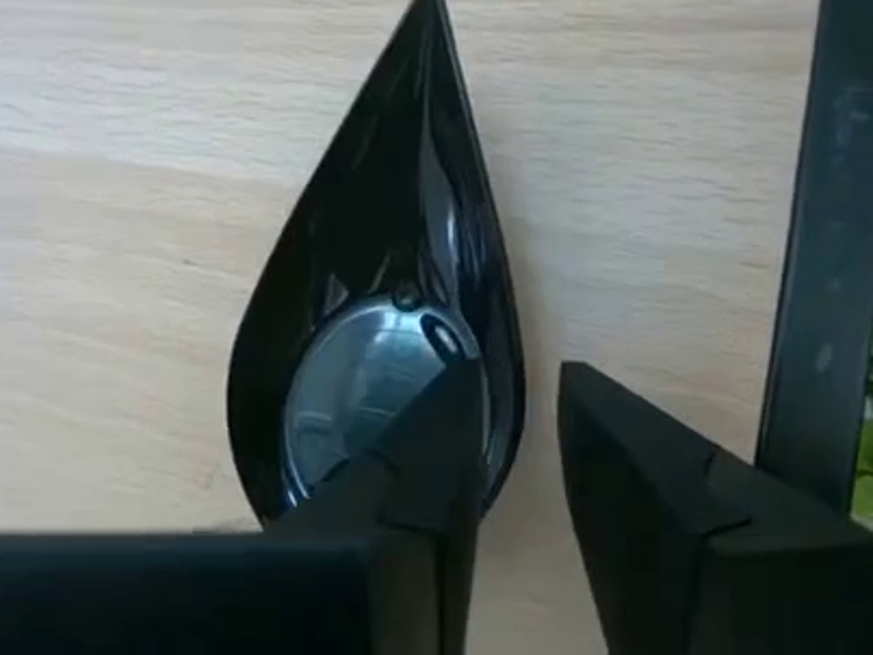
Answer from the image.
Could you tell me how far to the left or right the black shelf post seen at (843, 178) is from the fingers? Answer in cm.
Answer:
Right: 4.0 cm
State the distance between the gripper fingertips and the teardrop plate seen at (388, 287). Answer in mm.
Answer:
~26 mm
